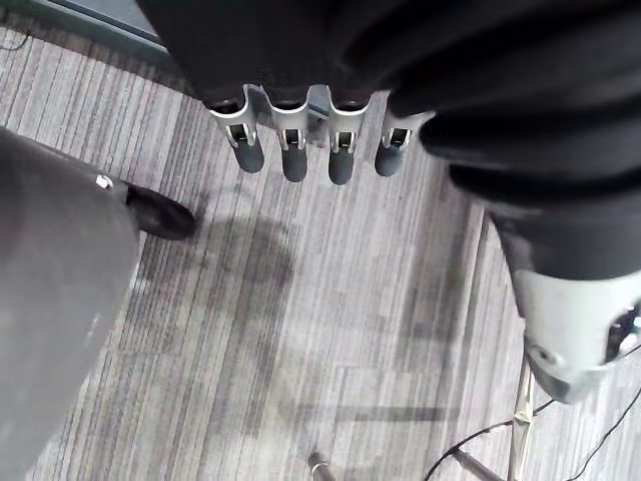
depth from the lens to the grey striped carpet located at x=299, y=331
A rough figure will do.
61 cm.

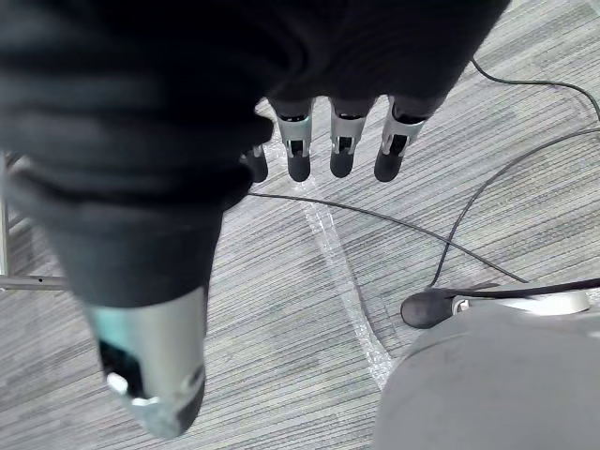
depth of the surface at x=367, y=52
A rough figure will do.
7 cm.

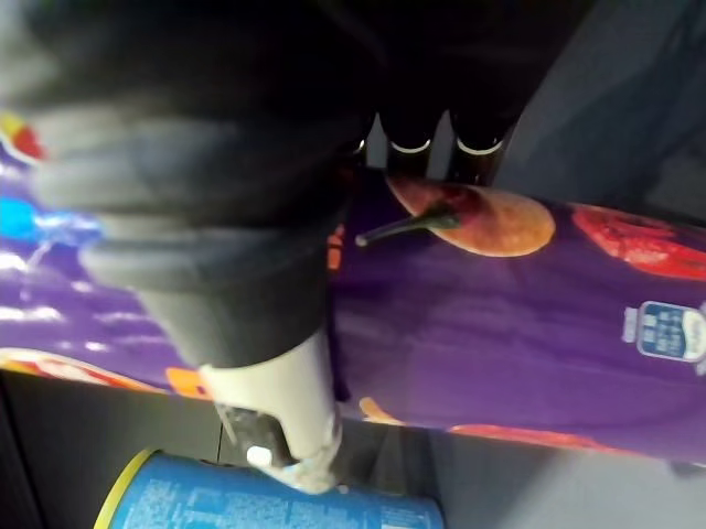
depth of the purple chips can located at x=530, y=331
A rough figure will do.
8 cm.

